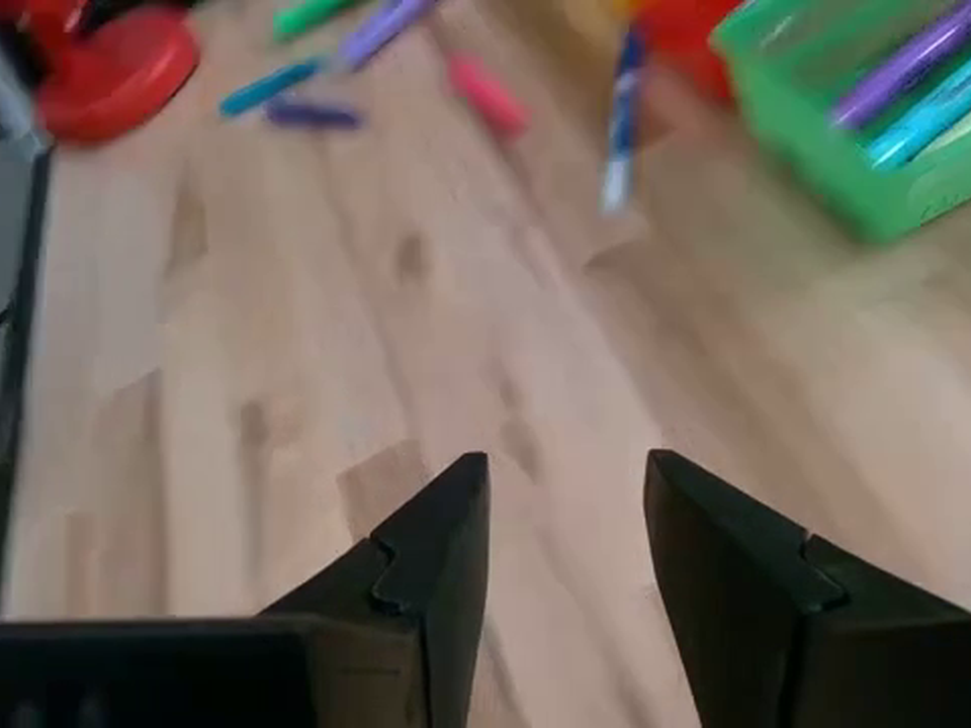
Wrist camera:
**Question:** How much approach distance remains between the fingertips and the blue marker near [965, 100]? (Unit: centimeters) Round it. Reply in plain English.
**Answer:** The blue marker near [965, 100] lies ahead of the gripper tips, along the gripper axis, by 19 cm.

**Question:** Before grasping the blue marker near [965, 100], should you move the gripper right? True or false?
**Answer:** true

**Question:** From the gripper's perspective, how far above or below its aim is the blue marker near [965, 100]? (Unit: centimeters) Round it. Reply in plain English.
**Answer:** In the wrist view, the vertical jog that puts the tool tip in line with the blue marker near [965, 100] is 6 cm up.

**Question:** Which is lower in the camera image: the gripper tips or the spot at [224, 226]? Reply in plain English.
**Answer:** The gripper tips are lower in the camera image.

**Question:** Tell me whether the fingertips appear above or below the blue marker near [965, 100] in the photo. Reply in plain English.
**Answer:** The fingertips appear below the blue marker near [965, 100] in the photo.

